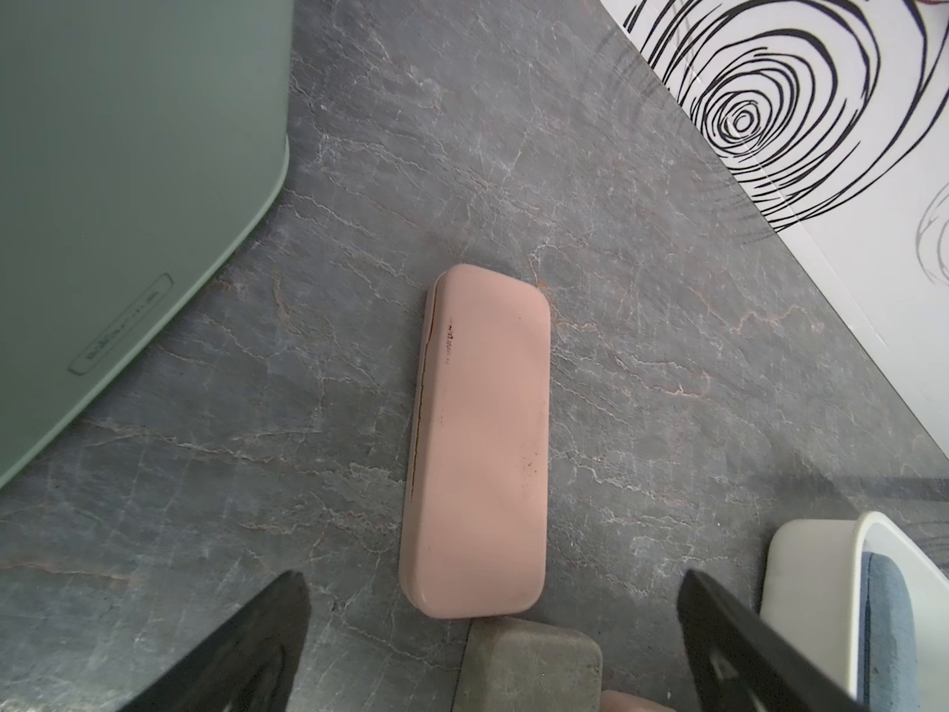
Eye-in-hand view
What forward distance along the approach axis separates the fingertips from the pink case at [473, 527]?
Approx. 7.3 centimetres
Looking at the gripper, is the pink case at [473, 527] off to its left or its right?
Left
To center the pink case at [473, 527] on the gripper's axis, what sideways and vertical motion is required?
Left: 1.0 centimetres, down: 6.4 centimetres
